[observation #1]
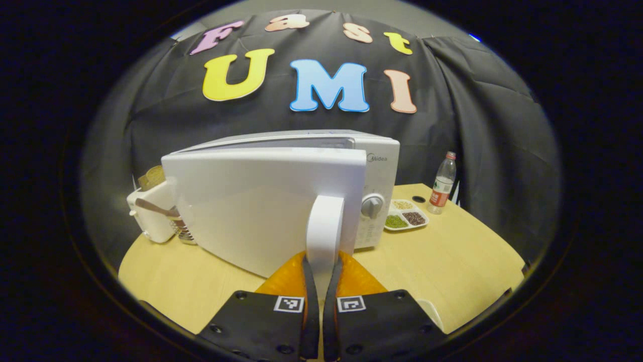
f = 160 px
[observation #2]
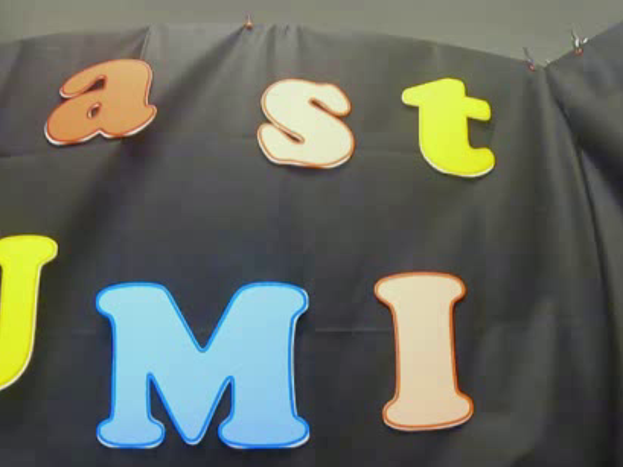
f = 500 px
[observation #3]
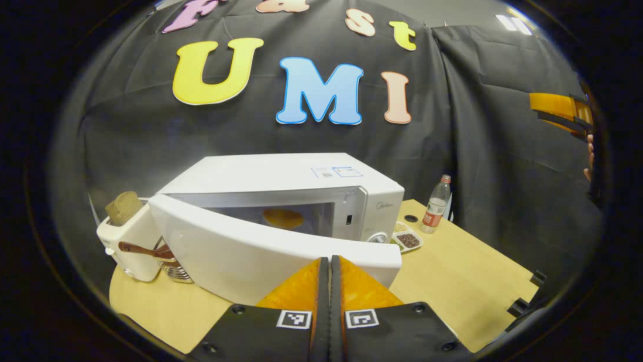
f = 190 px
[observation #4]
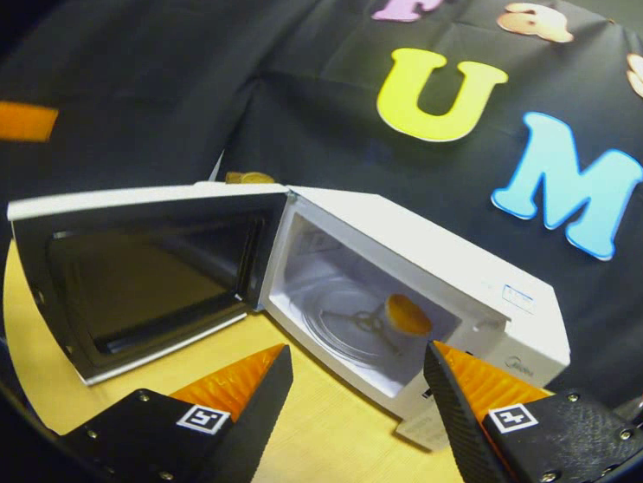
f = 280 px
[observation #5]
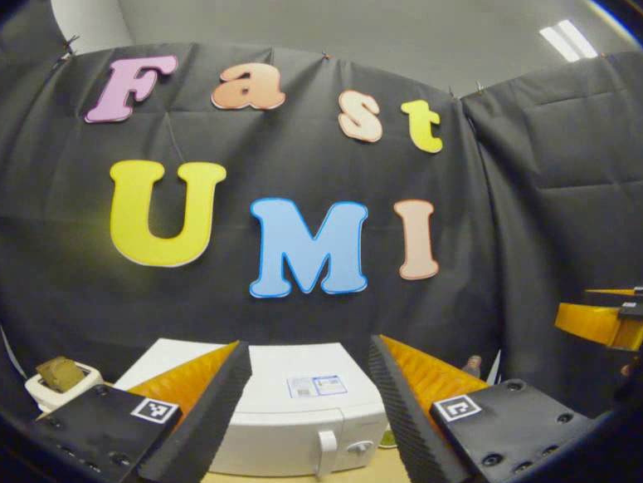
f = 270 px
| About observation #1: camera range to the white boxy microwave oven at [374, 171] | 248 mm |
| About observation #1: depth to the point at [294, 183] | 132 mm |
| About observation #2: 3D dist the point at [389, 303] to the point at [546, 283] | 303 mm |
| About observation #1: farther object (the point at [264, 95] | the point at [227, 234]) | the point at [264, 95] |
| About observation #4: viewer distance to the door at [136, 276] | 236 mm |
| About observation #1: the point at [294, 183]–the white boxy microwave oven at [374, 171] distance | 159 mm |
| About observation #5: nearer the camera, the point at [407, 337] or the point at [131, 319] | the point at [131, 319] |
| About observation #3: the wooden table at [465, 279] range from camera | 335 mm |
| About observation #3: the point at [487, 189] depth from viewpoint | 683 mm |
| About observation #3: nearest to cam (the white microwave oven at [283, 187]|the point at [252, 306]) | the point at [252, 306] |
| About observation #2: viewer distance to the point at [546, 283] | 809 mm |
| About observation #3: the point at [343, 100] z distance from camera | 732 mm |
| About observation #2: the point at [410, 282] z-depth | 796 mm |
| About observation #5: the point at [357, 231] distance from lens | 863 mm |
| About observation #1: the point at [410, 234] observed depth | 383 mm |
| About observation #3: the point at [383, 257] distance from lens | 144 mm |
